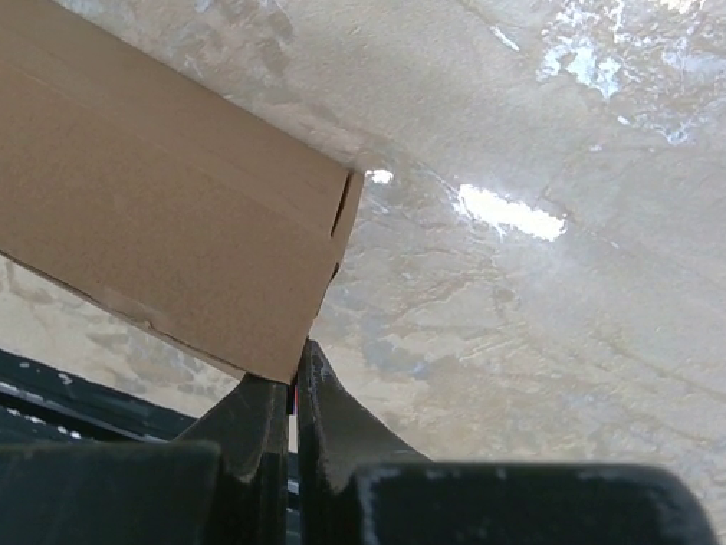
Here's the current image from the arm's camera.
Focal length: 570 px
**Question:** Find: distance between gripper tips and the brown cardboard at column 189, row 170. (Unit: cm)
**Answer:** 5.8

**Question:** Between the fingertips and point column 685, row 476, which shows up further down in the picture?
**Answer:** point column 685, row 476

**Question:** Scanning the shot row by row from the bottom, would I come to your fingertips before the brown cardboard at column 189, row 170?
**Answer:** yes

